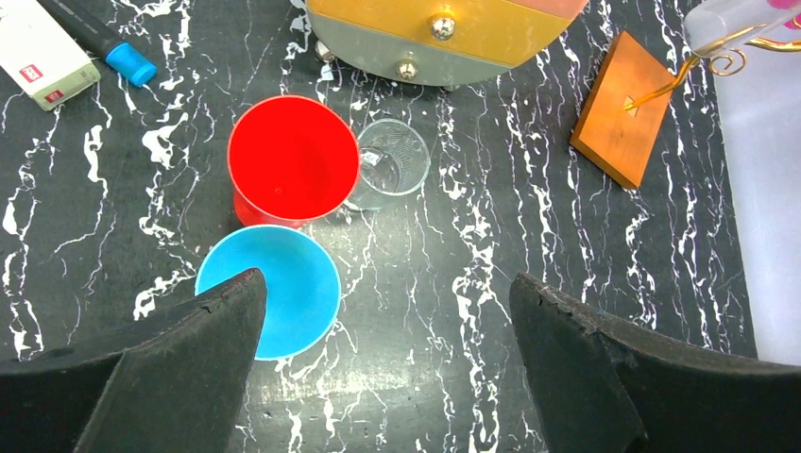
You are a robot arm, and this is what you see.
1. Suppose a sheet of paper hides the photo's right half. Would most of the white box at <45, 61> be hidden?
no
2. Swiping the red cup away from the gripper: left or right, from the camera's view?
left
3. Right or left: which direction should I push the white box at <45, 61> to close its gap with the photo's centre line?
right
